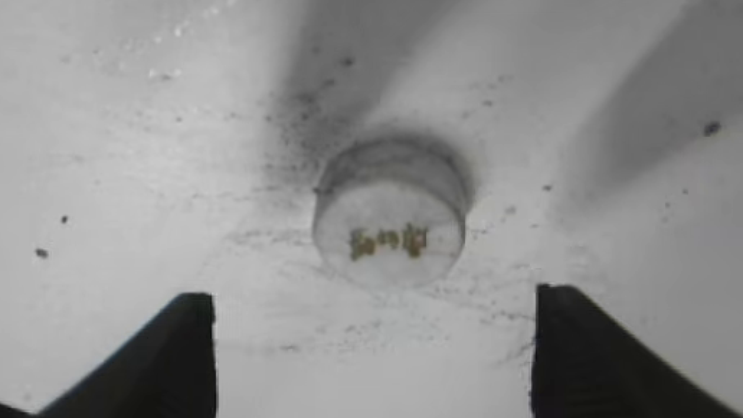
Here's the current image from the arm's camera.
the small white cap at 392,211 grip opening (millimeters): 28
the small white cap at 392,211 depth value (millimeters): 127
